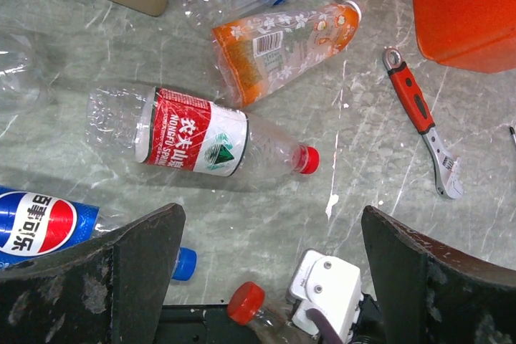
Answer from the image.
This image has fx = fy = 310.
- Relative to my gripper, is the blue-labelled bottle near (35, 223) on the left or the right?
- Left, I think.
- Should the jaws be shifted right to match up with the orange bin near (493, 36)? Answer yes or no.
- yes
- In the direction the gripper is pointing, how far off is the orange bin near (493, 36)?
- The orange bin near (493, 36): 315 millimeters.
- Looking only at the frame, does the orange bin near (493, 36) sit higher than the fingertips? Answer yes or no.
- Yes.
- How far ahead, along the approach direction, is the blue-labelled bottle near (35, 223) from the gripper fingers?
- Roughly 27 millimeters.
